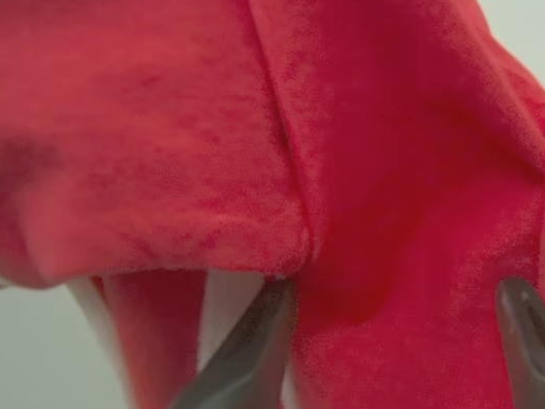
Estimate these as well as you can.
How far do you reckon the point at (501, 6) is from the point at (533, 19)?
(A) 2.1 cm
(B) 4.2 cm
B
Tell me how far into the scene the point at (501, 6) sits, measured from the camera.
(A) 55.7 cm
(B) 110.7 cm
(C) 28.0 cm
(D) 220.1 cm
A
How long would a straight line from the point at (256, 328) to the point at (526, 33) be?
(A) 11.2 cm
(B) 56.8 cm
(C) 33.0 cm
(D) 19.2 cm
B
which one closer to camera, the point at (526, 33) or the point at (256, 328)?
(A) the point at (256, 328)
(B) the point at (526, 33)
A
More than 30 cm between the camera and the point at (533, 19)?
(A) Yes
(B) No
A
